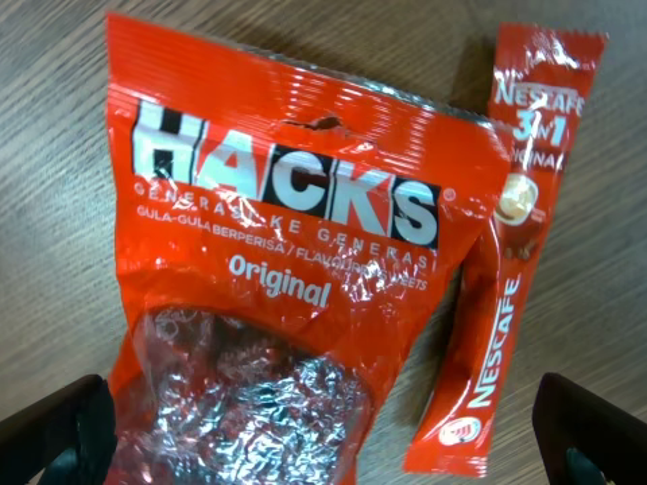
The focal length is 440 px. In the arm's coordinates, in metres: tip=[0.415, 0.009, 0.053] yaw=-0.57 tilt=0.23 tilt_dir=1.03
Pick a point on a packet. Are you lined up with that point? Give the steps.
Packet: pixel (301, 220)
Going straight down, the gripper lands at: (321, 349)
Offset right in the image ~ -0.006 m
Offset up in the image ~ 0.033 m
Image right, in the arm's axes = (cos(yaw), sin(yaw)) = (cos(-0.57), sin(-0.57)) = (0.842, -0.540)
Image up, in the arm's axes = (-sin(yaw), cos(yaw)) = (0.540, 0.842)
Move = offset right * image right + offset up * image up = -0.006 * (0.842, -0.540) + 0.033 * (0.540, 0.842) = (0.013, 0.031) m
New position = tip + move = (0.415, 0.009) + (0.013, 0.031) = (0.428, 0.040) m
Distance to move = sqrt(0.013**2 + 0.031**2) = 0.034 m
Lined up (within 0.02 m)? 0.034 >= 0.02, so no
